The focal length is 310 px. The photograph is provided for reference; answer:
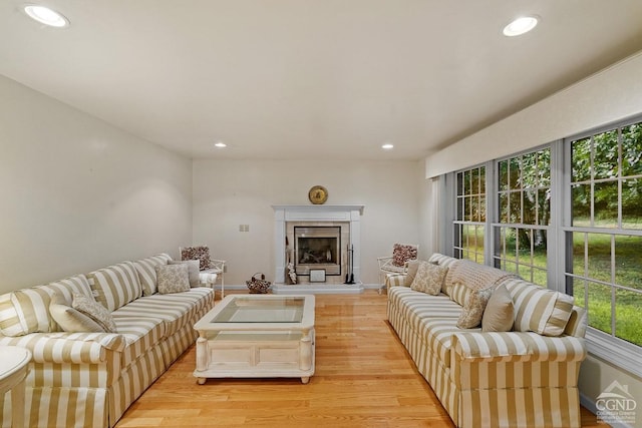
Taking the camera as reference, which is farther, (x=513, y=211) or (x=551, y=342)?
(x=513, y=211)

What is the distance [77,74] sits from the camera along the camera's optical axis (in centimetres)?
231

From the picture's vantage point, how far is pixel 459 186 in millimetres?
4578

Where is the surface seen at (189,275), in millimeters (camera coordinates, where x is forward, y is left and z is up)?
(4125, 1740, -807)

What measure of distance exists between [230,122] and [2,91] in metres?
1.81

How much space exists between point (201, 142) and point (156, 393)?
320 cm

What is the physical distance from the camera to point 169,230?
5.00 metres

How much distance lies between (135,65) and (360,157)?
404cm

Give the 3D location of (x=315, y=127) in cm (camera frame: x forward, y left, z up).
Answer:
(372, 7, 103)

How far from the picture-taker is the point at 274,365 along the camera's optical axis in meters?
2.76

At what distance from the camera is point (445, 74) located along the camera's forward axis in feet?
7.52

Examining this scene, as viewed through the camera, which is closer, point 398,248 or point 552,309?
point 552,309

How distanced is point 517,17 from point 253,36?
1412mm

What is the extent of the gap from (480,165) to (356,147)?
69.0 inches

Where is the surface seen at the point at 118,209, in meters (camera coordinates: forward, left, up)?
(3.72, 2.41, 0.05)

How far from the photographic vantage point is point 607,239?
2309 mm

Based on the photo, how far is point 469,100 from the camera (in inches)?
112

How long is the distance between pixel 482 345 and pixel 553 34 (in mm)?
1913

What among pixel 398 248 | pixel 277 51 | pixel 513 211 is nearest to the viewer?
pixel 277 51

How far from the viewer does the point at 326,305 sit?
5008 millimetres

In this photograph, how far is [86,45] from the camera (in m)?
1.90

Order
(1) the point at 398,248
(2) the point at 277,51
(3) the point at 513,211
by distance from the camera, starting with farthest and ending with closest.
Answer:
1. (1) the point at 398,248
2. (3) the point at 513,211
3. (2) the point at 277,51
